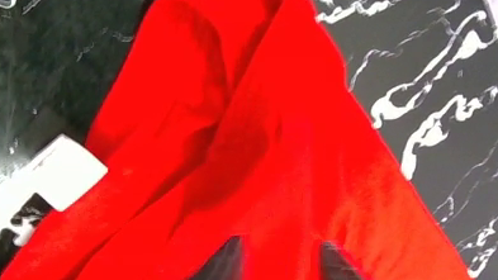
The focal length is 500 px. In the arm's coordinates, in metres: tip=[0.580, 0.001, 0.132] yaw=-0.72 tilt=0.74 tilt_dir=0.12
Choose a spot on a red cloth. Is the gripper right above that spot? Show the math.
Red cloth: at (229, 129)
Going straight down, the gripper lands at: (166, 163)
Offset right in the image: about 0.030 m
Offset up in the image: about 0.014 m
Image right, in the arm's axes = (cos(yaw), sin(yaw)) = (cos(-0.72), sin(-0.72)) = (0.752, -0.659)
Image up, in the arm's axes = (-sin(yaw), cos(yaw)) = (0.659, 0.752)
Move = offset right * image right + offset up * image up = 0.030 * (0.752, -0.659) + 0.014 * (0.659, 0.752) = (0.032, -0.009) m
Target = tip + move = (0.580, 0.001) + (0.032, -0.009) = (0.612, -0.008) m
Length of the move = sqrt(0.032^2 + (-0.009)^2) = 0.033 m
Lined up (within 0.02 m)? 0.033 >= 0.02, so no
